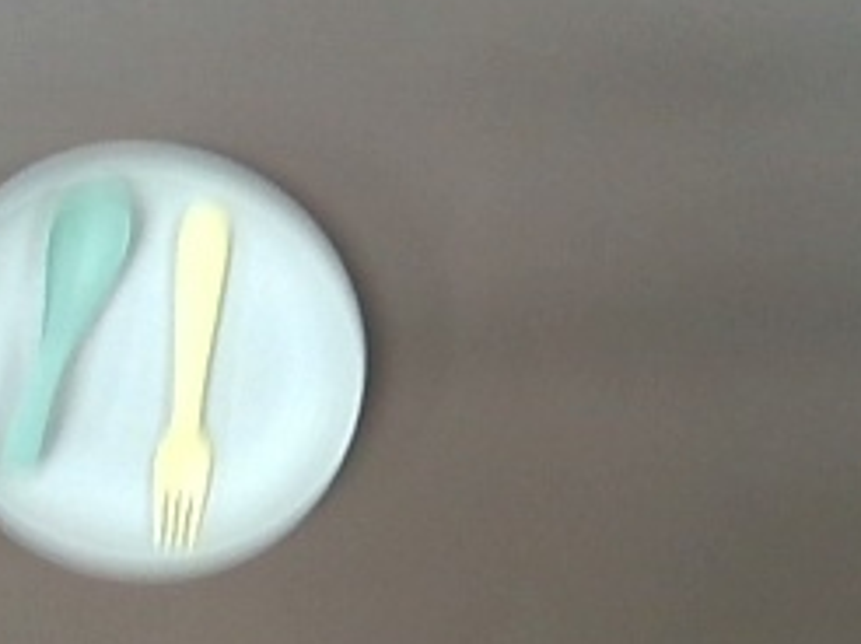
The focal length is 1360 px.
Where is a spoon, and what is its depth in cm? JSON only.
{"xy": [89, 246], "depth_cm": 60.1}
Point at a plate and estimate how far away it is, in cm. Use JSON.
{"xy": [292, 327], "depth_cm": 62.6}
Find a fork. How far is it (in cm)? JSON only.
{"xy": [204, 232], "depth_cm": 60.6}
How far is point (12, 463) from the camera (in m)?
0.642
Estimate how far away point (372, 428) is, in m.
0.649
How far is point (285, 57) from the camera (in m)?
0.586
